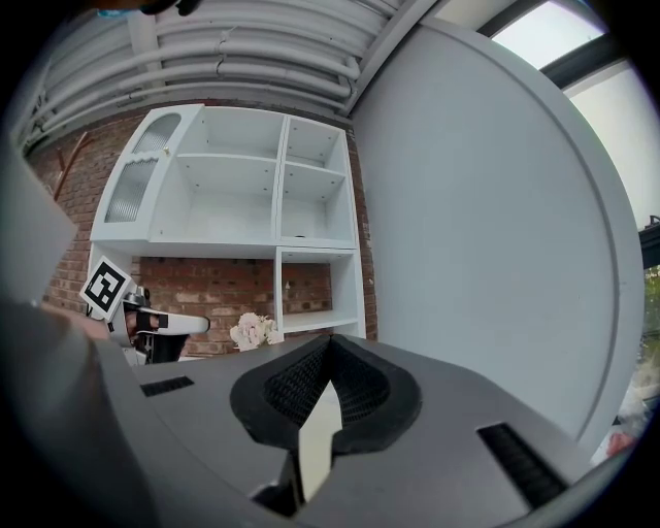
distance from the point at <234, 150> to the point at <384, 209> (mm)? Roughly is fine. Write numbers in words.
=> nine hundred twenty-five millimetres
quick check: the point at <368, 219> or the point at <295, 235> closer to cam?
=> the point at <295, 235>
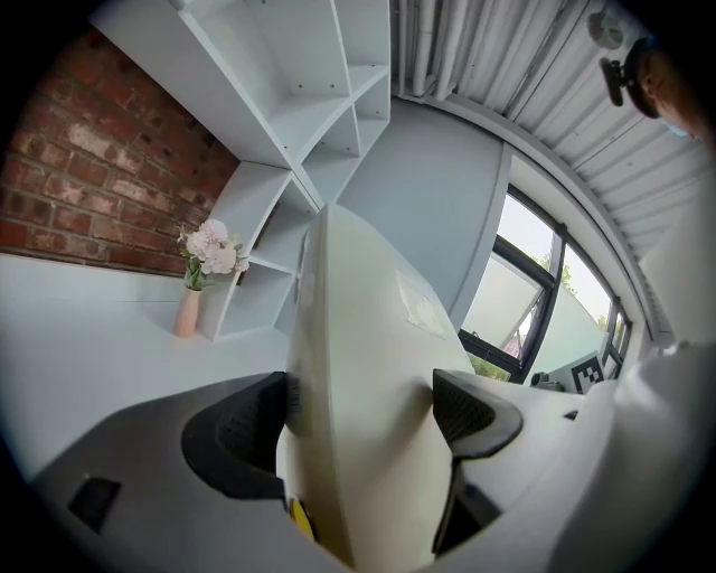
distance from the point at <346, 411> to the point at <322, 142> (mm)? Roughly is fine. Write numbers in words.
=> nine hundred twenty-four millimetres
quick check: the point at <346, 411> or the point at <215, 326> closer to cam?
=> the point at <346, 411>
